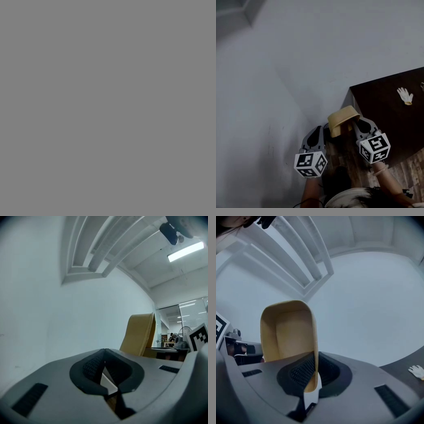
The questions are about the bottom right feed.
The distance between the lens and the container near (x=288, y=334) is twelve centimetres.
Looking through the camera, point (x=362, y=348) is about fifty-five centimetres away.
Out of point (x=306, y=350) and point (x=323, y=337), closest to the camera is point (x=306, y=350).
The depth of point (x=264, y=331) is eleven centimetres.
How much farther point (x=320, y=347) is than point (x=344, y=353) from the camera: eleven centimetres.
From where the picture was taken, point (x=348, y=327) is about sixty-six centimetres away.
